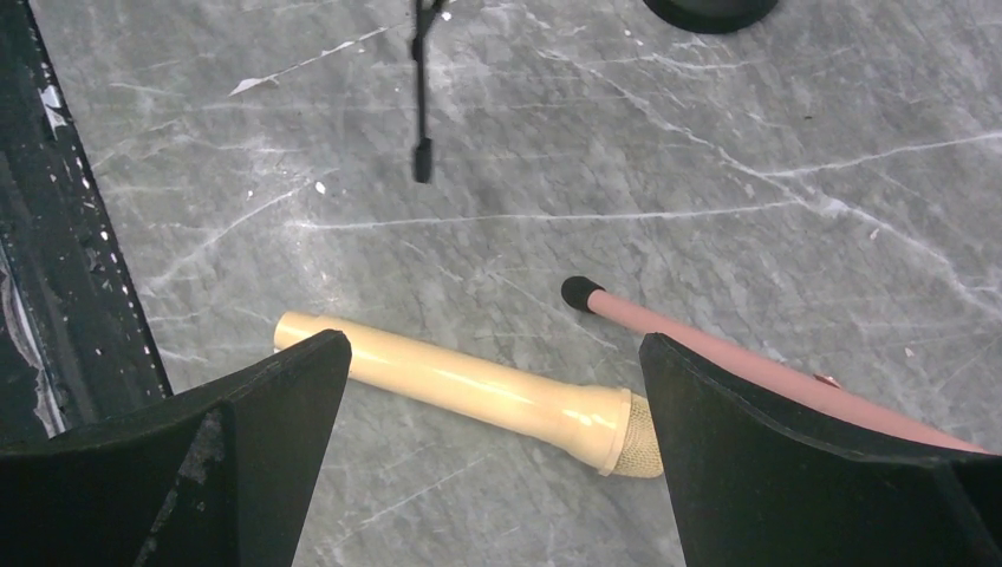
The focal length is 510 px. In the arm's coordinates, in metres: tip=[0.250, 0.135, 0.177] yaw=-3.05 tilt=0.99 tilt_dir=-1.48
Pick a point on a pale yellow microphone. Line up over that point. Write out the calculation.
Pale yellow microphone: at (473, 384)
Spot straight below the gripper: (504, 343)
Error right in the picture ≈ -0.016 m
Error up in the picture ≈ -0.022 m
Picture right, in the arm's axes = (cos(yaw), sin(yaw)) = (cos(-3.05), sin(-3.05)) = (-0.996, -0.091)
Picture up, in the arm's axes = (-sin(yaw), cos(yaw)) = (0.091, -0.996)
Move = error right × picture right + error up × picture up = -0.016 × (-0.996, -0.091) + (-0.022) × (0.091, -0.996) = (0.014, 0.023) m
Target = tip + move = (0.250, 0.135) + (0.014, 0.023) = (0.264, 0.158) m
Length of the move = √(0.014² + 0.023²) = 0.027 m
Lined up already (within 0.02 m)? 0.027 ≥ 0.02, so no
